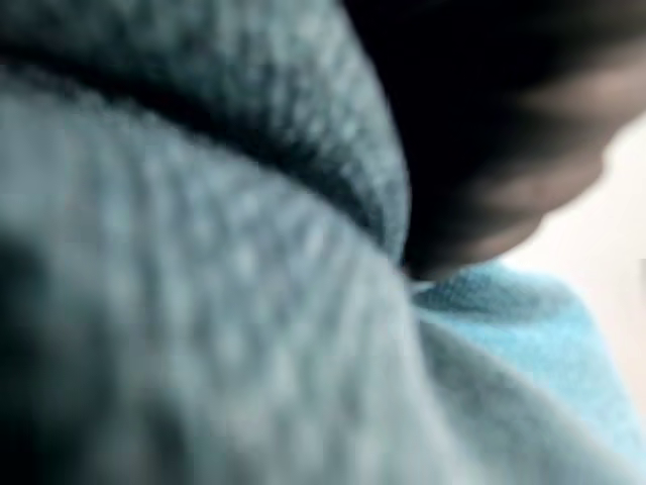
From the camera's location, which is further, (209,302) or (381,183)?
(381,183)

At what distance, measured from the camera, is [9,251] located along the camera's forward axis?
0.083ft

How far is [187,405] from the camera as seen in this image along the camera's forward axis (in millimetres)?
26

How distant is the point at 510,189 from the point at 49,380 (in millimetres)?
72

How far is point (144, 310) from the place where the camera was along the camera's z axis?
0.028 m

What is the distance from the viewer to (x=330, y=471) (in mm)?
27

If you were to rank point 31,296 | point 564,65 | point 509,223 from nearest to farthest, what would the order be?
1. point 31,296
2. point 564,65
3. point 509,223

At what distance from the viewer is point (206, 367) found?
2.8 centimetres

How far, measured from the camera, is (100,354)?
25 mm

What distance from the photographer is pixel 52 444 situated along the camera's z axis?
0.023 m

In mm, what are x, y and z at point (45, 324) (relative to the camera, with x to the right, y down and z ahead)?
(-23, 5, 25)

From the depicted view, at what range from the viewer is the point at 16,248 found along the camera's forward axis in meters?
0.026

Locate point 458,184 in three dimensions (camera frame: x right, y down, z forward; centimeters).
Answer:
(2.7, -1.6, 6.5)

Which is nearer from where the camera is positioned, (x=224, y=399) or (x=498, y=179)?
(x=224, y=399)

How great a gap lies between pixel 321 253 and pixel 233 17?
3.0 cm

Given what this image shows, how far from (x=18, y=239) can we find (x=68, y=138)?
0.012m

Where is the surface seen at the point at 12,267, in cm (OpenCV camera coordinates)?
(-2.5, 0.1, 2.5)

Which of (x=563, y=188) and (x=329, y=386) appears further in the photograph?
(x=563, y=188)

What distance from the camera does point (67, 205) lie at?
1.11 inches

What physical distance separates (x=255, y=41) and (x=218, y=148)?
14 mm

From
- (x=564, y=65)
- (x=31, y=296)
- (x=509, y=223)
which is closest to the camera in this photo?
(x=31, y=296)

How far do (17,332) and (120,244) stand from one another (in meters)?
0.010
